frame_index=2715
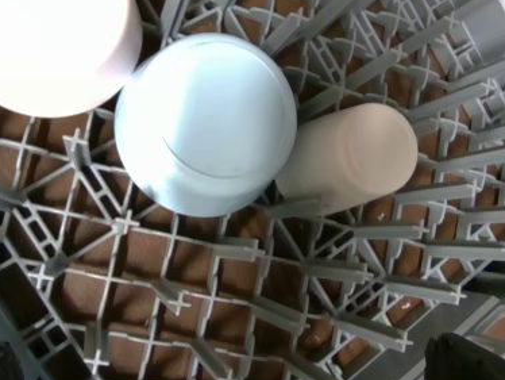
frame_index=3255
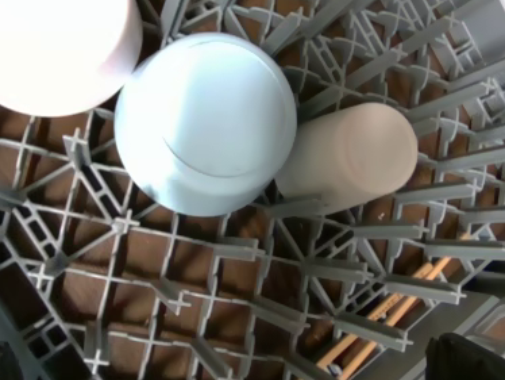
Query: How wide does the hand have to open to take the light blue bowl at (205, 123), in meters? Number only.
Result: 0.100
